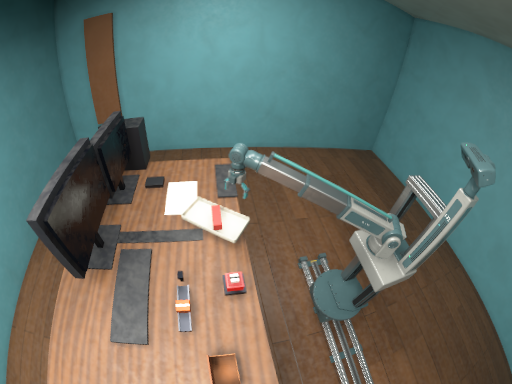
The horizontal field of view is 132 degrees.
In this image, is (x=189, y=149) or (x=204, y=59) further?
(x=189, y=149)

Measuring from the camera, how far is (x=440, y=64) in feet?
6.612

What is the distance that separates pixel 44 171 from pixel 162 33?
219.3 centimetres

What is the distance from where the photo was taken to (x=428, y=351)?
122.2 cm

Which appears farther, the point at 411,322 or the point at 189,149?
the point at 189,149

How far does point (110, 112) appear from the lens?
243.8cm

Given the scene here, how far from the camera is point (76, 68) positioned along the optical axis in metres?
1.907

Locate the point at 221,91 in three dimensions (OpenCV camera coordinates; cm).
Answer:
(-45.5, -132.5, 269.8)

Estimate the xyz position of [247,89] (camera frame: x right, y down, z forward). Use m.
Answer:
(-0.114, -1.370, 2.749)

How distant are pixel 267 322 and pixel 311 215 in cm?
129.5

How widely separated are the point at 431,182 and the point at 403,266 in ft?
8.324

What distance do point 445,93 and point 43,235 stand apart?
4.051 meters

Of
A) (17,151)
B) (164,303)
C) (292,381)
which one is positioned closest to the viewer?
(164,303)

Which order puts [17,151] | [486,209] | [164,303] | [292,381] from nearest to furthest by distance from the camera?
[164,303], [292,381], [17,151], [486,209]

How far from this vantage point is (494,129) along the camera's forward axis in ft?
4.747

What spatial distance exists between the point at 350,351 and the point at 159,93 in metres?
3.448

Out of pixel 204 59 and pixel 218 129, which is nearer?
pixel 204 59

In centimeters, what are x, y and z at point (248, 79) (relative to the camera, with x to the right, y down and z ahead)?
(-9.8, -147.6, 265.5)

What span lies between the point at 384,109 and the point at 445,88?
4.274 feet

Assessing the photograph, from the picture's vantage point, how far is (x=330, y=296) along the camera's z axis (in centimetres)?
146.8

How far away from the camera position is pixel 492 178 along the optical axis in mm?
429

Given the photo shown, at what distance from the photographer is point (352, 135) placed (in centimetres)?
358.9

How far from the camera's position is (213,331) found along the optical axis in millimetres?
802
